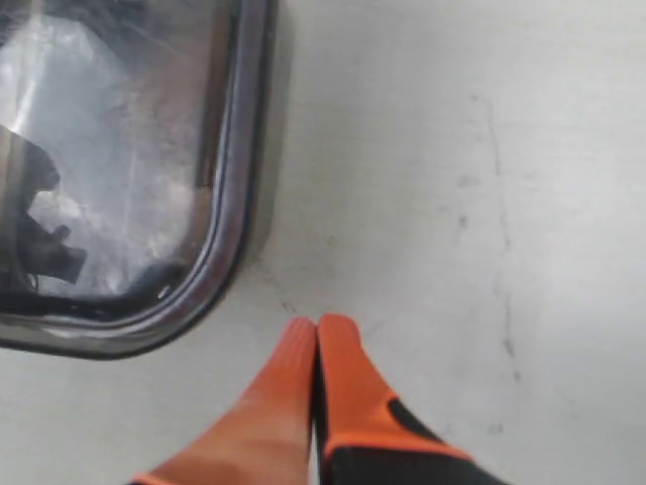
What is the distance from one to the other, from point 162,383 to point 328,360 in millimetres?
141

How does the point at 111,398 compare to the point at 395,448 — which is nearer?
the point at 395,448

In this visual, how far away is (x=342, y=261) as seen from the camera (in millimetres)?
195

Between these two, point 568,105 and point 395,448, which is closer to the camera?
point 395,448

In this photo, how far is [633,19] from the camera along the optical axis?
177 mm

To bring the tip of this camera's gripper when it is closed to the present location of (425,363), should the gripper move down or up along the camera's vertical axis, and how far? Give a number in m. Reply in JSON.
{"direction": "down", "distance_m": 0.021}

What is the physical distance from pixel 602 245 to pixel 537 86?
0.061 metres

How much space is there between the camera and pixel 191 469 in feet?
0.199

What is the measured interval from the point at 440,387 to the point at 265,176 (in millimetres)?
106

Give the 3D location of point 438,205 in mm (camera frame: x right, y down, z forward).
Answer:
(44, -6, 188)

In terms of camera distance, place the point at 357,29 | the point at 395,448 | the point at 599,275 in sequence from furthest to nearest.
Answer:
the point at 357,29
the point at 599,275
the point at 395,448

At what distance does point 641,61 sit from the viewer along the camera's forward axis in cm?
17.6

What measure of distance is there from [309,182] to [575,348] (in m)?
0.114

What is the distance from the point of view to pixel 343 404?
7.9cm

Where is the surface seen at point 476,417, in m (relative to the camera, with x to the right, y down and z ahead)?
(0.057, 0.072, 0.183)

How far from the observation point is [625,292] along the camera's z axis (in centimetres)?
17.4

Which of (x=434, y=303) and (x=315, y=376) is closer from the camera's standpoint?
(x=315, y=376)

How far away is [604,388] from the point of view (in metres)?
0.175

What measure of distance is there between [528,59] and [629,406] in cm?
12.7

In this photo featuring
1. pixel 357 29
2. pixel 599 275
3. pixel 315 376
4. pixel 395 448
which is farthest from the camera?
pixel 357 29

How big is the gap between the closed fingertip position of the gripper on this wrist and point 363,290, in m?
0.075

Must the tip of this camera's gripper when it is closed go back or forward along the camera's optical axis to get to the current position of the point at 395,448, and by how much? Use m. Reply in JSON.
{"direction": "back", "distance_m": 0.053}

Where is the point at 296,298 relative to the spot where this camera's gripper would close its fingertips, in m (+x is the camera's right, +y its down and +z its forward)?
(-0.010, -0.001, 0.079)

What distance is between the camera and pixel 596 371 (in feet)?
0.575

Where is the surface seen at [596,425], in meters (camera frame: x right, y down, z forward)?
(0.096, 0.071, 0.175)

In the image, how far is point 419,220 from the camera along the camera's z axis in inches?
7.46
